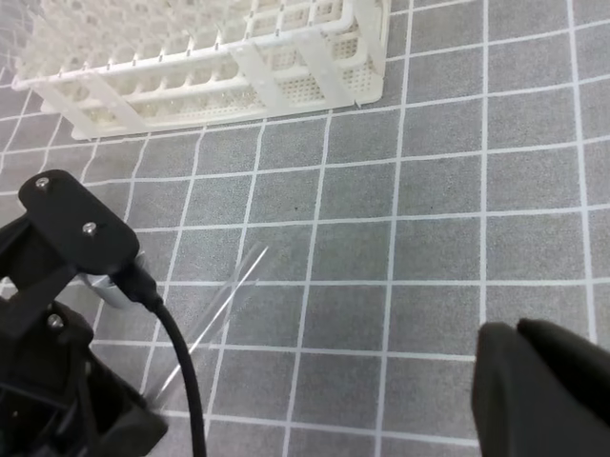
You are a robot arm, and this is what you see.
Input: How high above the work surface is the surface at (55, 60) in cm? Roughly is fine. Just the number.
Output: 7
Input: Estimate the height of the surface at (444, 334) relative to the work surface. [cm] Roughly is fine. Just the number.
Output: 0
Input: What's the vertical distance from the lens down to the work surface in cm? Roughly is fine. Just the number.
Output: 29
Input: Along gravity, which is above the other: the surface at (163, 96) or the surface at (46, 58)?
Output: surface at (46, 58)
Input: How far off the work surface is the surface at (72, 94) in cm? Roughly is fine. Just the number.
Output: 5
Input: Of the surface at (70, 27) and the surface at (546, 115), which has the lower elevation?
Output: surface at (546, 115)
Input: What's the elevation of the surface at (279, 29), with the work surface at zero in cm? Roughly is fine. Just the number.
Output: 7
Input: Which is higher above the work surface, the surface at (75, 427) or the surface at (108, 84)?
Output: surface at (75, 427)
